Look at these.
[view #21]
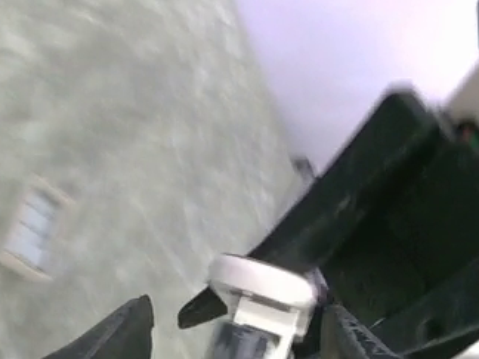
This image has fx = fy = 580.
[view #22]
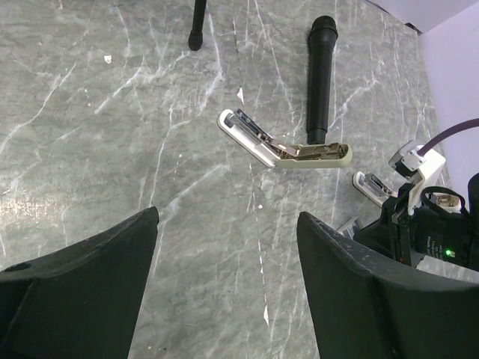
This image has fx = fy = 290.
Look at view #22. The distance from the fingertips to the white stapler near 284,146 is 258 mm.
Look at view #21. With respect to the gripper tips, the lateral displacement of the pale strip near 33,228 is 128 mm to the left.
